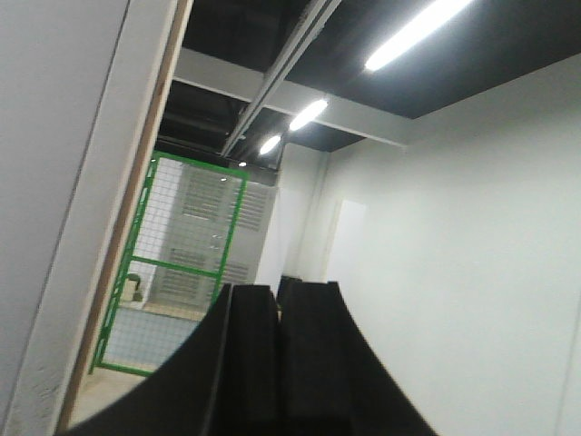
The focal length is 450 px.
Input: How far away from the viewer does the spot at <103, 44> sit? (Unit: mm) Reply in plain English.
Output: Looking through the camera, the spot at <103, 44> is about 483 mm away.
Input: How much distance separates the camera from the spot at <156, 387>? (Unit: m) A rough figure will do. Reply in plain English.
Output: Seen from the camera, the spot at <156, 387> lies at a depth of 0.08 m.
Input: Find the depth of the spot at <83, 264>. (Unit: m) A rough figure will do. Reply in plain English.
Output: Seen from the camera, the spot at <83, 264> lies at a depth of 0.46 m.
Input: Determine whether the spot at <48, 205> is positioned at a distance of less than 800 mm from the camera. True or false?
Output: true
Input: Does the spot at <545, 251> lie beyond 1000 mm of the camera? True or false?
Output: true
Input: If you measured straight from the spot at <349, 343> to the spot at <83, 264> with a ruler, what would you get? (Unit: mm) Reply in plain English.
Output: Taking depth into account, the spot at <349, 343> and the spot at <83, 264> are 430 mm apart.
